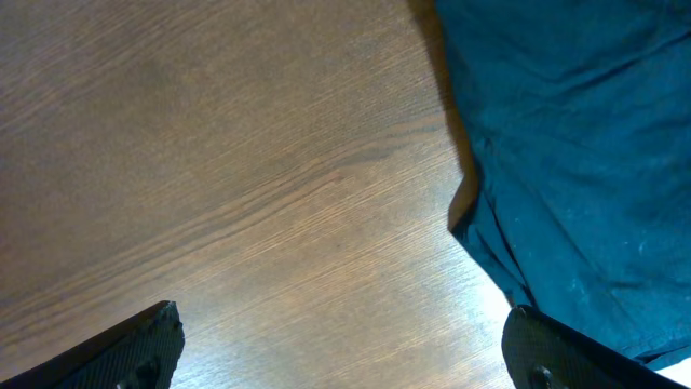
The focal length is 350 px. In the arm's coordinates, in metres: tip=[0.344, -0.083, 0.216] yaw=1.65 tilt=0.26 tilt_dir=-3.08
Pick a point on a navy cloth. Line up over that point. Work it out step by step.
Navy cloth: pixel (569, 68)
Going straight down, the gripper lands at: (343, 189)
Error right in the picture ≈ 0.172 m
Error up in the picture ≈ 0.100 m
Picture right, in the arm's axes = (cos(yaw), sin(yaw)) = (cos(1.65), sin(1.65)) = (-0.079, 0.997)
Picture up, in the arm's axes = (-sin(yaw), cos(yaw)) = (-0.997, -0.079)
Move = error right × picture right + error up × picture up = 0.172 × (-0.079, 0.997) + 0.100 × (-0.997, -0.079) = (-0.113, 0.164) m
Goal = tip + move = (0.344, -0.083) + (-0.113, 0.164) = (0.231, 0.081) m
Length of the move = √((-0.113)² + 0.164²) = 0.199 m
Lined up to begin with (within 0.02 m)? 0.199 ≥ 0.02, so no
